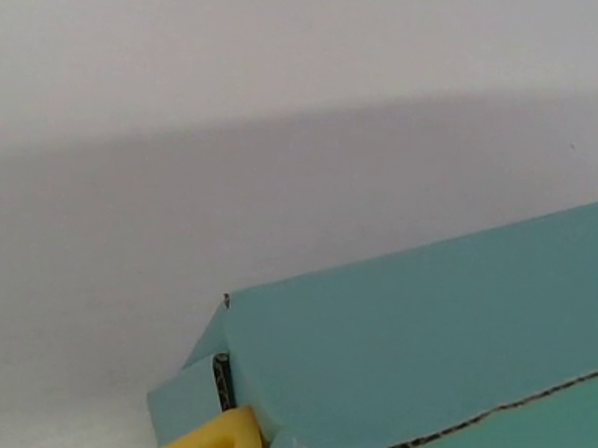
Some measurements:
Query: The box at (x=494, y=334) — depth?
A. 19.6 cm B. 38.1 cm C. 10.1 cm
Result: C. 10.1 cm
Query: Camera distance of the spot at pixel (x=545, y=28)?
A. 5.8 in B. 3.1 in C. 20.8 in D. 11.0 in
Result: D. 11.0 in
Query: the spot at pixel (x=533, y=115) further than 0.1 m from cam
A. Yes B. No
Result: A. Yes
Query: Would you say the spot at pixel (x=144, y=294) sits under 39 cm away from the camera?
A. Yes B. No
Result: A. Yes
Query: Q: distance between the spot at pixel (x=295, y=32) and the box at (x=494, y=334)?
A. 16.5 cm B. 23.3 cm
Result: A. 16.5 cm
